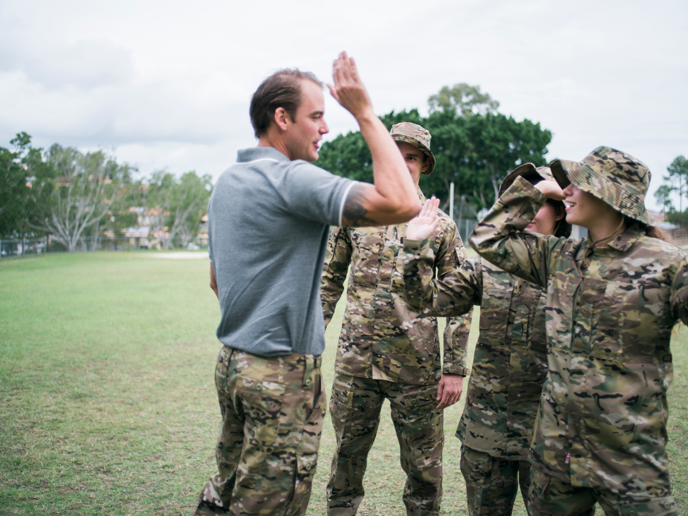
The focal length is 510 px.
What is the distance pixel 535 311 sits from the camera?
106 inches

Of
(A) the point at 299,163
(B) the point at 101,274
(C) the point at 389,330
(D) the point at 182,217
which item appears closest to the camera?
(A) the point at 299,163

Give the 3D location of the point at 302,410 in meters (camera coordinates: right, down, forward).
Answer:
(-0.15, 0.55, 1.87)

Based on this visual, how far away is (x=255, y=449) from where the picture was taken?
6.03 ft

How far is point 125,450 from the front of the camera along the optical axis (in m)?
4.35

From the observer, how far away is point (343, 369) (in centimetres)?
311

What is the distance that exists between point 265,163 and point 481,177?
34473 millimetres

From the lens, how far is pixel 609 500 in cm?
200

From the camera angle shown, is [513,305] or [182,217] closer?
[513,305]

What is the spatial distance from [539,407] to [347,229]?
1614 millimetres

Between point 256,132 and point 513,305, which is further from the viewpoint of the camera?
point 513,305

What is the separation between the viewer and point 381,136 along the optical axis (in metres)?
1.72

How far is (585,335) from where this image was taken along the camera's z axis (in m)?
2.11

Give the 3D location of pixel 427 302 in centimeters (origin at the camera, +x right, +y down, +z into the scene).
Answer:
(42, 22, 256)

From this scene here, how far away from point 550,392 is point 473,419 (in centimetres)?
67

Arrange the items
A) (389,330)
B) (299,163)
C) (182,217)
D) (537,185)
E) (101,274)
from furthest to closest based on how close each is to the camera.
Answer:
(182,217), (101,274), (389,330), (537,185), (299,163)

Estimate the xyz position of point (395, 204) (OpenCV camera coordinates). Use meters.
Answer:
(0.16, -0.17, 1.64)

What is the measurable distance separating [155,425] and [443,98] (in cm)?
4455

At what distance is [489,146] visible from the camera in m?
34.6

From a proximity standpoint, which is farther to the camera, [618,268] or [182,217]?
[182,217]

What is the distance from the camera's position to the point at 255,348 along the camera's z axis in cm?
184

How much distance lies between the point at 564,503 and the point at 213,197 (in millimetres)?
1908

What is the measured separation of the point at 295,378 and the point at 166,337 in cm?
776
